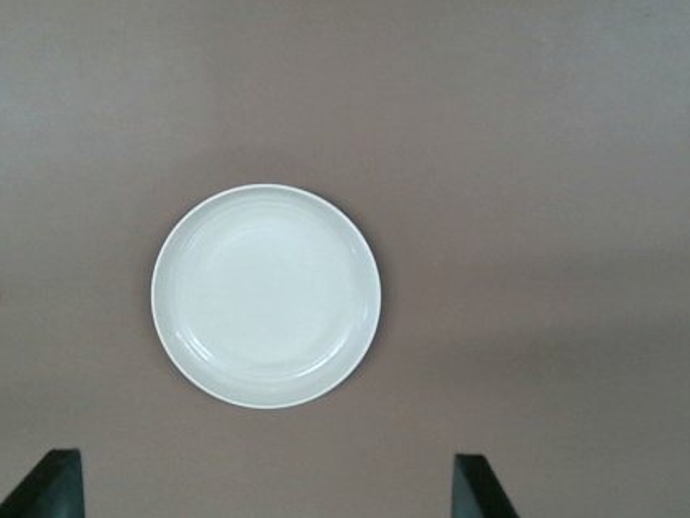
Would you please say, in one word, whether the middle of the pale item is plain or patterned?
Plain
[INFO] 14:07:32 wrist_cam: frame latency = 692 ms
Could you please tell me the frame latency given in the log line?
692 ms
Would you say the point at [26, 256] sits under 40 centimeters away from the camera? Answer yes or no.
no
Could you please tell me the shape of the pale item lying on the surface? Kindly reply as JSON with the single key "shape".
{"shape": "round"}
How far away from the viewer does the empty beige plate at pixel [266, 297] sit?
56.4 centimeters
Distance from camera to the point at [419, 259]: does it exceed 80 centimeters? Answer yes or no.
no
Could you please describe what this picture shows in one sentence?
An empty, round, off-white plate sits on a plain brownish-grey surface, with two dark gripper fingers visible at the bottom edge.
